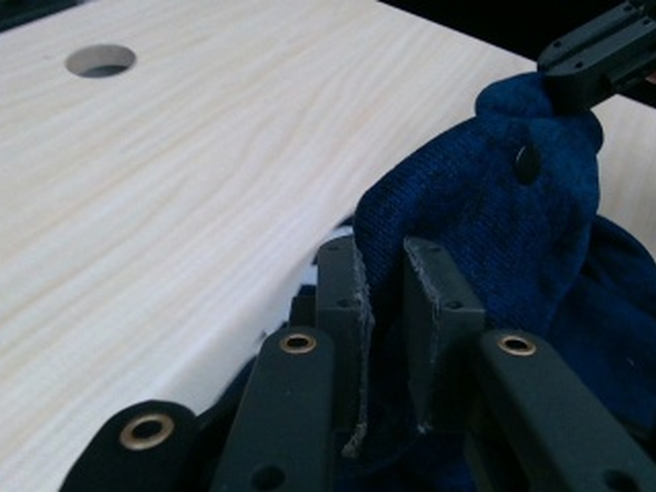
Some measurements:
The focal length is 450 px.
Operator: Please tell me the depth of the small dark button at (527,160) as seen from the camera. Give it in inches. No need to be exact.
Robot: That's 5 inches.
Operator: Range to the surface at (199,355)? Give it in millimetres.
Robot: I'd say 203 millimetres.
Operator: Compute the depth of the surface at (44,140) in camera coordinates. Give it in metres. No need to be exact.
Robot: Estimated at 0.28 metres.
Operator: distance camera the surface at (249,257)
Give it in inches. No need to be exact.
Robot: Its depth is about 9 inches.
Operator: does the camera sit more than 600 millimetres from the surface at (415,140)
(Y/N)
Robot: N
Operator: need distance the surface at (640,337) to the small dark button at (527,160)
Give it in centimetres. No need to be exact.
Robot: Best guess: 14 centimetres.
